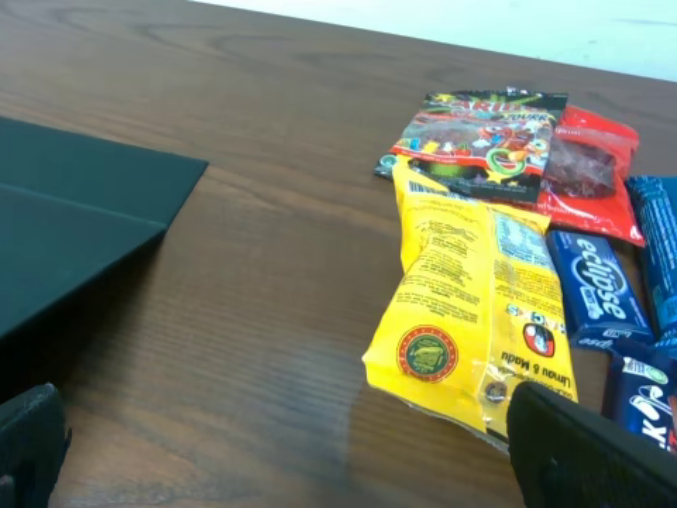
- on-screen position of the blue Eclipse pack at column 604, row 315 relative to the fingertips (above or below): above
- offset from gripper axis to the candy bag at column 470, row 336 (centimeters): right by 9.0, then down by 5.6
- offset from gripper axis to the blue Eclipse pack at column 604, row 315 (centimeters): right by 17.9, then down by 6.5
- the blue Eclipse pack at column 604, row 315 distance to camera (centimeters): 25.2
